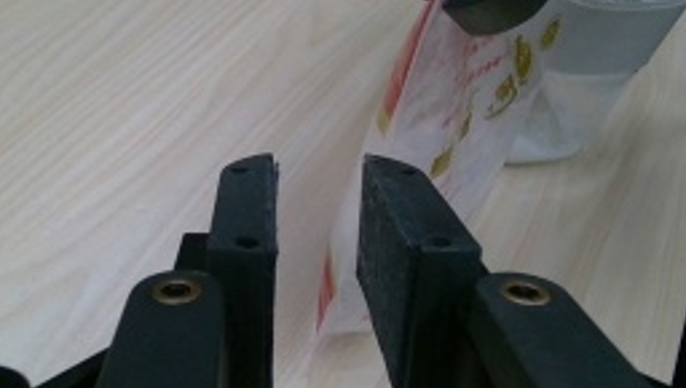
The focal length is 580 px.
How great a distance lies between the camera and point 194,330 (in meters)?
0.067

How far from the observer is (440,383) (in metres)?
0.089

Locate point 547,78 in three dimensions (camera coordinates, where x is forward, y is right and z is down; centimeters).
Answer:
(28.4, 9.4, -5.4)

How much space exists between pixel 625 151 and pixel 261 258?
0.327 metres

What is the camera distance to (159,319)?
68 mm

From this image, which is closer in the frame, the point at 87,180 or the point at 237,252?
the point at 237,252

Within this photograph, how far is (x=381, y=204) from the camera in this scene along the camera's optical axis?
3.98 inches

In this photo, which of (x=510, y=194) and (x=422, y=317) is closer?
(x=422, y=317)

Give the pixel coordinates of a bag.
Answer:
(462, 137)

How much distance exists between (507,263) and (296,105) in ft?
0.468

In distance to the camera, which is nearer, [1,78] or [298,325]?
[298,325]

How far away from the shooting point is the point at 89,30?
34.5cm

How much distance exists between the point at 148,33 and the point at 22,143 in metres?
0.111

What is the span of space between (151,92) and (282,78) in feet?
0.253

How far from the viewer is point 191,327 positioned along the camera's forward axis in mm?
67

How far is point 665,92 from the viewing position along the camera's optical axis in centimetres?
39.9

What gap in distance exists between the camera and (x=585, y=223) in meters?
0.315

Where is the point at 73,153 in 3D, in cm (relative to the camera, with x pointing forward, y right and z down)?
(28.4, -13.7, -2.1)
